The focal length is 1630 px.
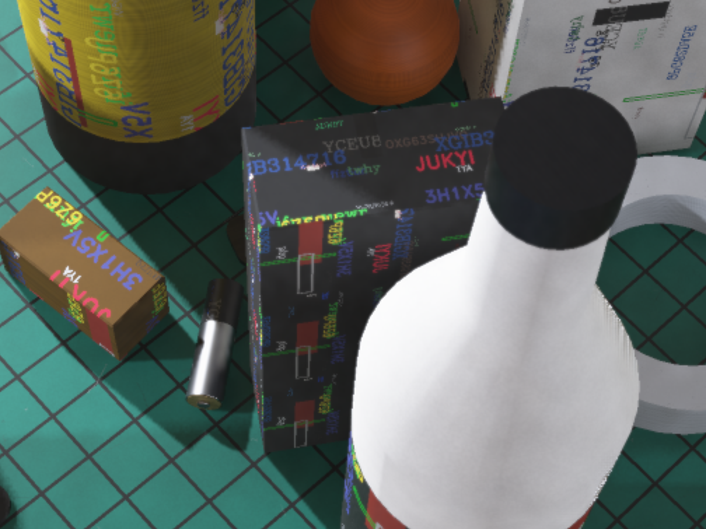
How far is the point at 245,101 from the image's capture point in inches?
25.85

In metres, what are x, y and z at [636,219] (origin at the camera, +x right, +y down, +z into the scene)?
(0.117, -0.019, 0.665)

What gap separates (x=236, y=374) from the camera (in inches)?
24.93

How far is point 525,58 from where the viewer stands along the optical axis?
60.5 cm

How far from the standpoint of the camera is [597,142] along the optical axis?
0.333 m

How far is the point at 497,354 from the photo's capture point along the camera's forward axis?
384mm

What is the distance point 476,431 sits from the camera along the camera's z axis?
40.0 centimetres

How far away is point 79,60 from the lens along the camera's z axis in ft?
1.939

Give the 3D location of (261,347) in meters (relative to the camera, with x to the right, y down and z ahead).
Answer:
(-0.030, 0.027, 0.538)

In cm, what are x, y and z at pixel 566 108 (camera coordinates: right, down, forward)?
(4.4, -3.3, 33.6)

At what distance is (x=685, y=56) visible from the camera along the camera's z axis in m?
0.624

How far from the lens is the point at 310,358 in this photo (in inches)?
21.61

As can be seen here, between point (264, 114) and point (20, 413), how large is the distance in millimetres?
163
